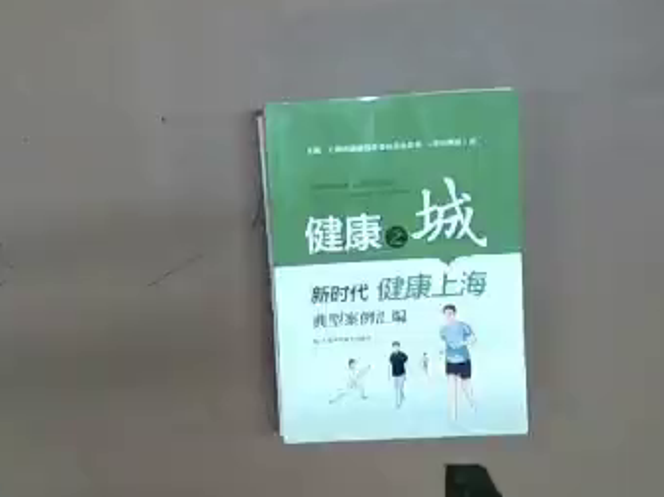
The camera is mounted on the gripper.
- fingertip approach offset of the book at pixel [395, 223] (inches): 14.7
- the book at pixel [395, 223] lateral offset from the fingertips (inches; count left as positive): -3.7
